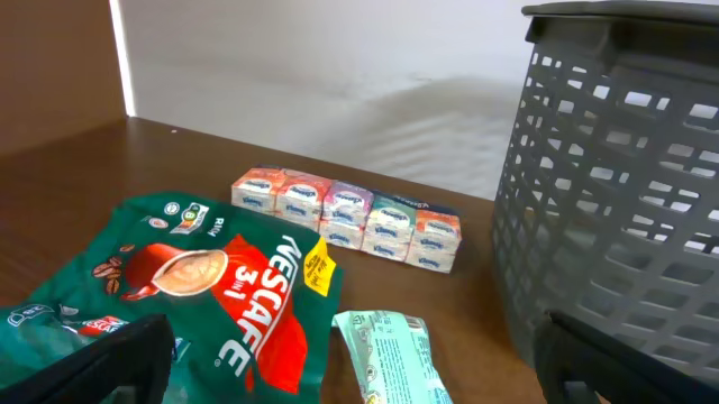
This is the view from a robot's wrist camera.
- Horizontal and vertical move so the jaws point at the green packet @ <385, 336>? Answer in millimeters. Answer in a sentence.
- Along its own axes, the gripper should go toward the green packet @ <385, 336> by 20 mm right and 142 mm down.
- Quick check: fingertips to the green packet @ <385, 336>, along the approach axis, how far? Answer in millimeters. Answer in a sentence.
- The approach-axis offset between the TCP and the green packet @ <385, 336> is 135 mm.
